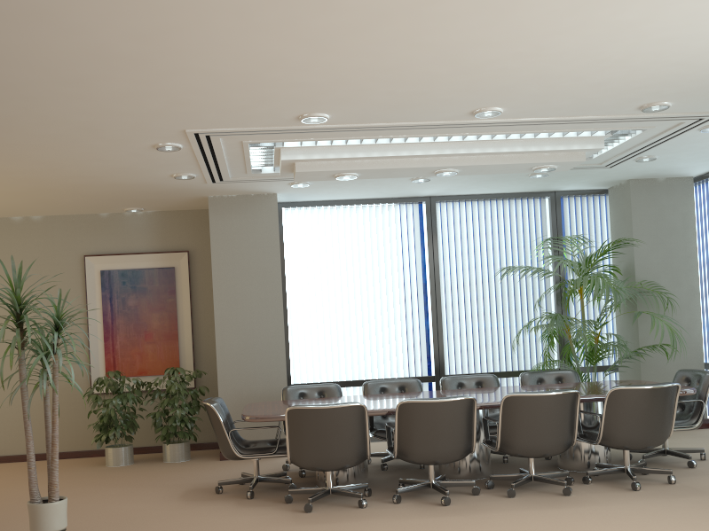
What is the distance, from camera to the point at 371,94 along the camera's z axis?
18.0ft

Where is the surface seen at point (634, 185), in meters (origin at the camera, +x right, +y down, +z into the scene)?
(3.36, -0.95, 9.59)

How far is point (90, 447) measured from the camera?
9526 millimetres

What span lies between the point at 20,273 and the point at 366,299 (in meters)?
5.46

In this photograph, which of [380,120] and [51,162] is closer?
[380,120]

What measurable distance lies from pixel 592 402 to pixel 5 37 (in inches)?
205

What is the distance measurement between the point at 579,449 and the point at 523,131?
292cm

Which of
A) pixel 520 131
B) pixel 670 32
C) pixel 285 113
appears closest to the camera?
pixel 670 32

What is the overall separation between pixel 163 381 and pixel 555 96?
5.71 m

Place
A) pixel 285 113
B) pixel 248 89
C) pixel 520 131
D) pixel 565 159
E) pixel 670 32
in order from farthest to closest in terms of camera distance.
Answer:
pixel 565 159 > pixel 520 131 > pixel 285 113 > pixel 248 89 > pixel 670 32

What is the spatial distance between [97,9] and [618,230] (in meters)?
7.62

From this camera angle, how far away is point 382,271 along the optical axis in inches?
392

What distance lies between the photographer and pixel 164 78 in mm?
4891

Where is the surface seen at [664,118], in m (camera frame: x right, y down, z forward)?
(2.55, -1.21, 6.64)

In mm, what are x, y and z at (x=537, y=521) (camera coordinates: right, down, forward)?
(1292, 1811, 5459)

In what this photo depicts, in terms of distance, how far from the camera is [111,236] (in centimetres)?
977

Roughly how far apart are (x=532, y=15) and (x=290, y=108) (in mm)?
2018

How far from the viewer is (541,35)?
4.59 metres

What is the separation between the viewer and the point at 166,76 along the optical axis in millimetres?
4861

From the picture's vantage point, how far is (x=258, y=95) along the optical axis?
5.35m

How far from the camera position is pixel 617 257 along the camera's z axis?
997cm

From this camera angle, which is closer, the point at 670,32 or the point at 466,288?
the point at 670,32

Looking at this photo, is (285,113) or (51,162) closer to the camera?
(285,113)
